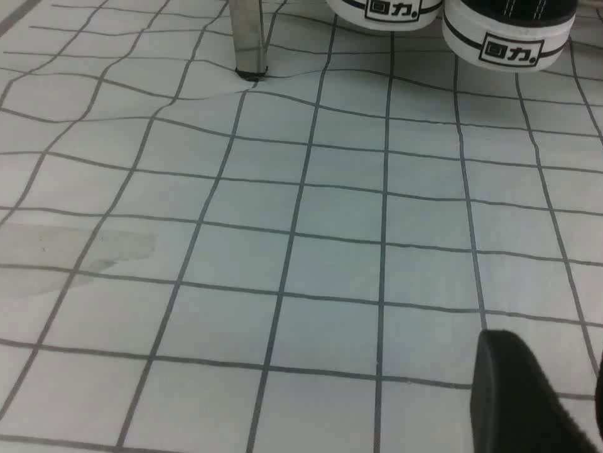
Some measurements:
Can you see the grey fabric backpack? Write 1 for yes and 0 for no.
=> 0
Give a pixel on the chrome post, and its distance along the optical axis in mm.
=> column 249, row 38, 393 mm
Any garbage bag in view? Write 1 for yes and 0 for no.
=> 0
